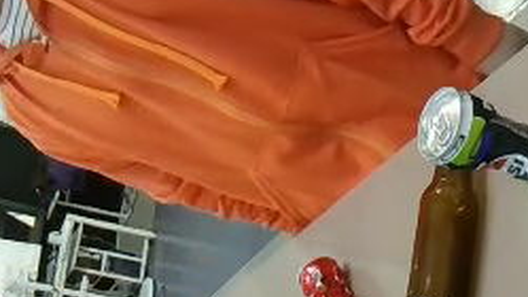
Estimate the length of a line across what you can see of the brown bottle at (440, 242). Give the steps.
Real size ≈ 5.5 cm
Endpoints: (414, 240), (475, 246)
Size in pixels = √((475 - 414)² + (246 - 240)²) = 61 px
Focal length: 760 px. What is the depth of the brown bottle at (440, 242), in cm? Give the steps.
Distance = focal length × real size / size in pixels = 760 × 5.5 / 61 = 68.5 cm
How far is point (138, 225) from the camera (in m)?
6.208
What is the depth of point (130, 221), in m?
6.315
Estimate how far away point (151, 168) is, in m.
1.002
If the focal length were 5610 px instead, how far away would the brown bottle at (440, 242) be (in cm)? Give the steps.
Distance = focal length × real size / size in pixels = 5610 × 5.5 / 61 = 505.8 cm
